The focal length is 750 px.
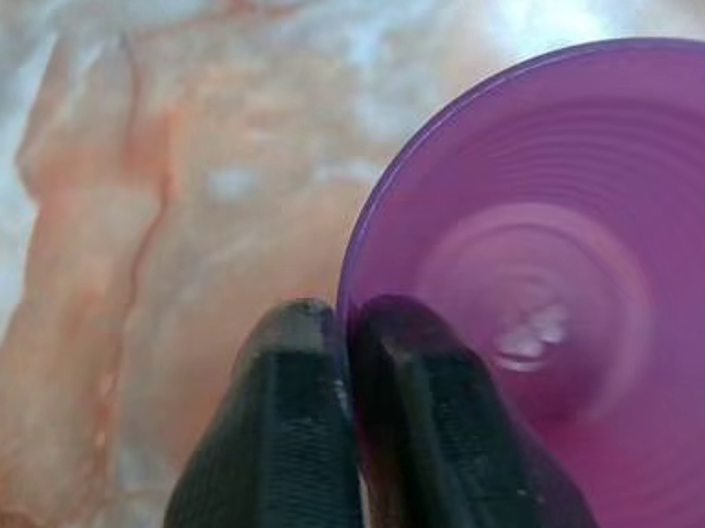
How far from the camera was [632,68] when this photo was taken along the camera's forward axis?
11.8cm

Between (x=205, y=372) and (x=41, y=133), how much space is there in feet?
0.30

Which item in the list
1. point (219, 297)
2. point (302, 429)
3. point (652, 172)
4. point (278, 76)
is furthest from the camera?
point (278, 76)

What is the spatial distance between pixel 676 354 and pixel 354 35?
0.418 feet

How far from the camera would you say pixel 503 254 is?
0.15 metres

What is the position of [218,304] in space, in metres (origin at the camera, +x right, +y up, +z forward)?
(-0.033, -0.010, 0.183)

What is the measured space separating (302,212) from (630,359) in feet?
0.28

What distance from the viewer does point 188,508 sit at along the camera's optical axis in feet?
0.22

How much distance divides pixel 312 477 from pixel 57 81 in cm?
19.1

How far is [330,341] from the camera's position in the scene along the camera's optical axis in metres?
0.08

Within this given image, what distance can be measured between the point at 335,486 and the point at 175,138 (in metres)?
0.16

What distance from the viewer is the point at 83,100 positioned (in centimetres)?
21.5

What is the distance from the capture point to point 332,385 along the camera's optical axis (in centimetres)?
7.3

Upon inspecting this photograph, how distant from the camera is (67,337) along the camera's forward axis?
0.18 meters

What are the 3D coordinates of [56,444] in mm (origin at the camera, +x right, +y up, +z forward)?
(-69, -42, 170)

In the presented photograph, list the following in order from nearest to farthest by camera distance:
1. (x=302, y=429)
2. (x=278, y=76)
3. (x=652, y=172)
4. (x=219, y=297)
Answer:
(x=302, y=429)
(x=652, y=172)
(x=219, y=297)
(x=278, y=76)

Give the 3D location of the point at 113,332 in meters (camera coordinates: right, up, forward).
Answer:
(-0.059, -0.017, 0.182)

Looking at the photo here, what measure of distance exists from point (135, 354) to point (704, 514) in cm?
12.3

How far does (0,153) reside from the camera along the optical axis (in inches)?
8.20

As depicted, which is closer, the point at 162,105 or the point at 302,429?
the point at 302,429

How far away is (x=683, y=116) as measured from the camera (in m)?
0.12

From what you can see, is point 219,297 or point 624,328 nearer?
point 624,328

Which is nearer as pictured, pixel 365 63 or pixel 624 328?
pixel 624 328
